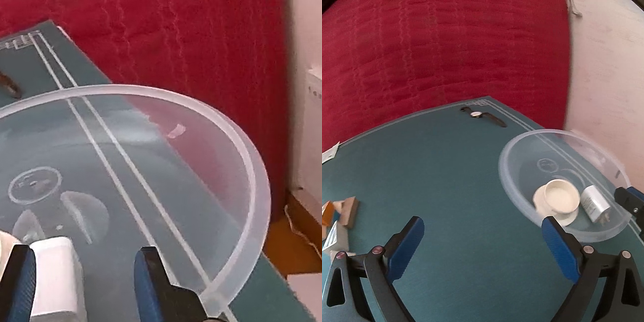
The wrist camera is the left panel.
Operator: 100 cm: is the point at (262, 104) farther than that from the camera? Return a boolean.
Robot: false
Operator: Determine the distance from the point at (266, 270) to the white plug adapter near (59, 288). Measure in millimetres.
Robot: Around 99 mm, point to point.
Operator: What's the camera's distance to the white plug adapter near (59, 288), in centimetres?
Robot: 14.5 cm.
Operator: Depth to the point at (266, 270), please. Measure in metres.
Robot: 0.179 m, roughly.
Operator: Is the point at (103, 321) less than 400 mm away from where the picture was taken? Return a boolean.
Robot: true
